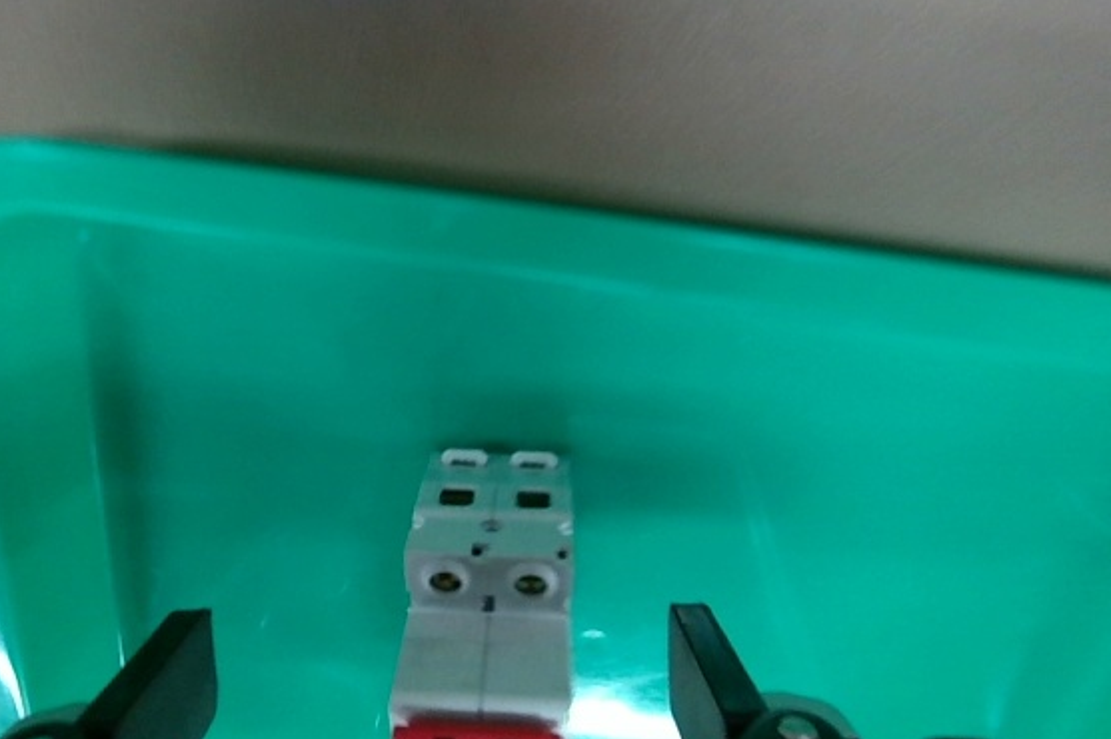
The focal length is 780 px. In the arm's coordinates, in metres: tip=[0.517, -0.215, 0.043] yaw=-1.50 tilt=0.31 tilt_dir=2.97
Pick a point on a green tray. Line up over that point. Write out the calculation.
Green tray: at (192, 370)
Going straight down, the gripper lands at: (441, 620)
Offset right in the picture ≈ -0.068 m
Offset up in the picture ≈ 0.036 m
Picture right, in the arm's axes = (cos(yaw), sin(yaw)) = (cos(-1.50), sin(-1.50)) = (0.071, -0.997)
Picture up, in the arm's axes = (-sin(yaw), cos(yaw)) = (0.997, 0.071)
Move = offset right · picture right + offset up · picture up = -0.068 · (0.071, -0.997) + 0.036 · (0.997, 0.071) = (0.031, 0.070) m
New position = tip + move = (0.517, -0.215) + (0.031, 0.070) = (0.548, -0.145) m
Length of the move = √(0.031² + 0.070²) = 0.077 m
Lined up before moving (within 0.02 m)? 0.077 ≥ 0.02, so no
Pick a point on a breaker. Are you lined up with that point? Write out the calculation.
Breaker: at (480, 700)
Going straight down, the gripper lands at: (441, 620)
Offset right in the picture ≈ 0.010 m
Offset up in the picture ≈ 0.000 m
Picture right, in the arm's axes = (cos(yaw), sin(yaw)) = (cos(-1.50), sin(-1.50)) = (0.071, -0.997)
Picture up, in the arm's axes = (-sin(yaw), cos(yaw)) = (0.997, 0.071)
Move = offset right · picture right + offset up · picture up = 0.010 · (0.071, -0.997) + 0.000 · (0.997, 0.071) = (0.001, -0.010) m
New position = tip + move = (0.517, -0.215) + (0.001, -0.010) = (0.518, -0.225) m
Length of the move = √(0.001² + (-0.010)²) = 0.010 m
Lined up (within 0.02 m)? 0.010 < 0.02, so yes
